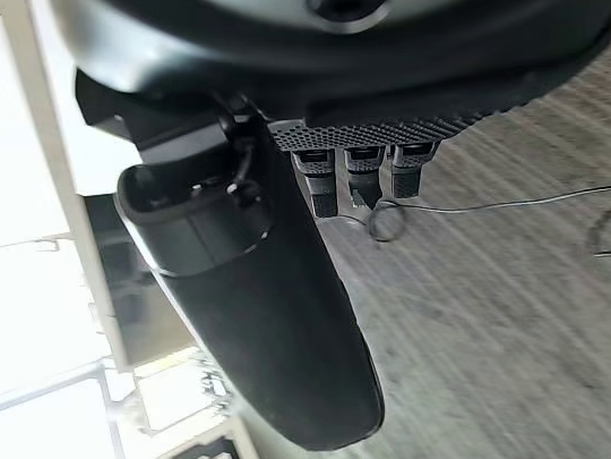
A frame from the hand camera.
is the spot at (x=610, y=404) nearer to camera compared to the spot at (x=341, y=311)
Reply YES or NO. NO
If you measured straight from the spot at (x=610, y=404) to the spot at (x=372, y=224) with a ruler, what would you get? Use centimetres. Roughly is fine. Around 68 cm
From the camera's point of view, which is nearer: the spot at (x=594, y=417) or the spot at (x=372, y=224)? The spot at (x=594, y=417)
